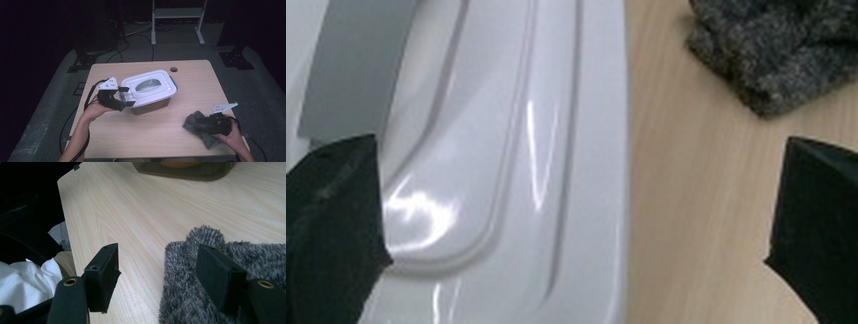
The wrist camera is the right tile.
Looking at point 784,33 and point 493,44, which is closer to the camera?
point 493,44

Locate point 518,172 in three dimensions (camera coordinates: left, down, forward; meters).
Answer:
(0.017, 0.003, 0.175)

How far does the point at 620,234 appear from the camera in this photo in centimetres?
15.9

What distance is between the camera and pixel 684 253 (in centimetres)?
31.1

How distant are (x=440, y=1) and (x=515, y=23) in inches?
1.15

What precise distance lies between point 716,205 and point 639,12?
17.4cm

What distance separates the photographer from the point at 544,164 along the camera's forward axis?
178mm

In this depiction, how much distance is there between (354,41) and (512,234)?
7.4 cm

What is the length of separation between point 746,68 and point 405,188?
257mm

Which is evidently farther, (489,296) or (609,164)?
(609,164)

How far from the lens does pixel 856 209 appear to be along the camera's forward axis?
0.278 ft

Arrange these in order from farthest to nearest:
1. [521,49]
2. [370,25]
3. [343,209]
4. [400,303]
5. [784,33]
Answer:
1. [784,33]
2. [521,49]
3. [370,25]
4. [400,303]
5. [343,209]

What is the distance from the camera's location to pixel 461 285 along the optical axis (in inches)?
6.00

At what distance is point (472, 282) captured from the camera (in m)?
0.15

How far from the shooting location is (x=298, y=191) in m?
0.08

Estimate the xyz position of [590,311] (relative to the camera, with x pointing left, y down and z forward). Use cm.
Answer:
(-0.4, 3.6, 14.3)

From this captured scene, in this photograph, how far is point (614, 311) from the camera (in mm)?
145

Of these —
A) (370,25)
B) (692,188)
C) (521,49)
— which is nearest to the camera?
(370,25)

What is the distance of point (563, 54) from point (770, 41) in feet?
0.66

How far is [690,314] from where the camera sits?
290 millimetres

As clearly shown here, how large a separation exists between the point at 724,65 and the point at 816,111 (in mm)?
63

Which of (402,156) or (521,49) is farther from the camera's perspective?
(521,49)

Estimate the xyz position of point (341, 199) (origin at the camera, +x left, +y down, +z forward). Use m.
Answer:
(0.033, 0.005, 0.080)
